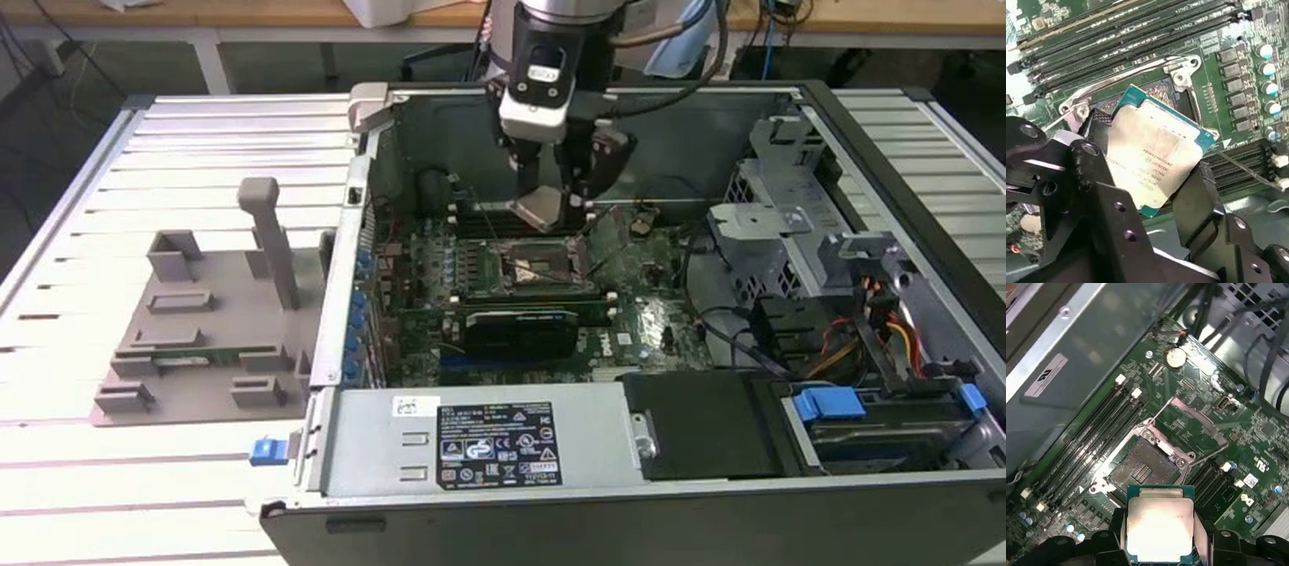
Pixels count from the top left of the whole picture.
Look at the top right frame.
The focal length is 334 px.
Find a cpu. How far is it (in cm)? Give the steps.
Location: (1153, 157)
Edge pixels: (1112, 117), (1185, 178)
Size in the image = √((1185 − 1112)² + (178 − 117)²) = 95 px
Actual size ≈ 4.5 cm
Distance from the camera = focal length × actual size ÷ size in the image = 334 × 4.5 ÷ 95 = 15.8 cm
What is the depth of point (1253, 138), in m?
0.25
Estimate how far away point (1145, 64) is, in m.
0.22
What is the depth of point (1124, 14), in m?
0.21
